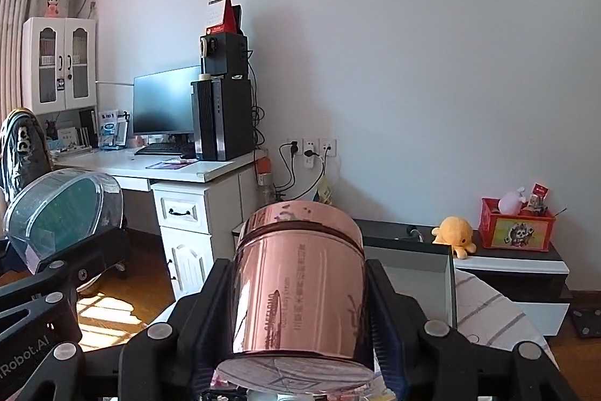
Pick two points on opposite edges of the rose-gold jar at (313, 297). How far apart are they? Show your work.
Physical span ≈ 3.8 cm
Endpoints: (232, 297), (362, 297)
Apparent span = 362 - 232 = 130 px
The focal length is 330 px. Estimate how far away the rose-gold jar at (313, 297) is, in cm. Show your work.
Depth = focal length · physical span / apparent span = 330 · 3.8 / 130 = 9.6 cm
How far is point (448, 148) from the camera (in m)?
1.413
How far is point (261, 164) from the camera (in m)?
1.635
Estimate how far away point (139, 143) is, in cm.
204.1
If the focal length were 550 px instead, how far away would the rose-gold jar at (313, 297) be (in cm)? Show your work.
Depth = focal length · physical span / apparent span = 550 · 3.8 / 130 = 16.1 cm
